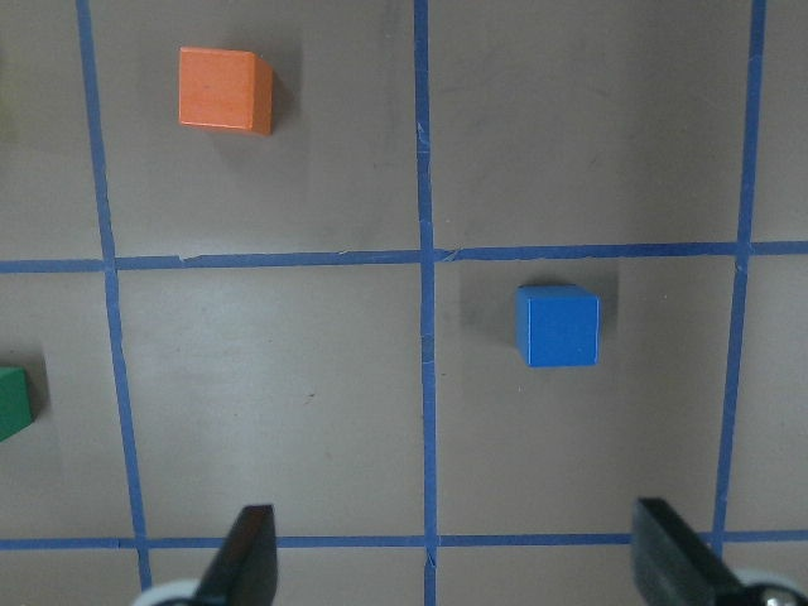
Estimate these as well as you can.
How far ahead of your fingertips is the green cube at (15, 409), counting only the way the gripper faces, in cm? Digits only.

29.4

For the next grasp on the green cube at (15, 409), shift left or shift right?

left

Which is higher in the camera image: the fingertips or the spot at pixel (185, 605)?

the fingertips

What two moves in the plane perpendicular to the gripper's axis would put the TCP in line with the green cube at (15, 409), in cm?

left by 32.0 / down by 5.3

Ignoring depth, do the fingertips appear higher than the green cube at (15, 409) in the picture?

no

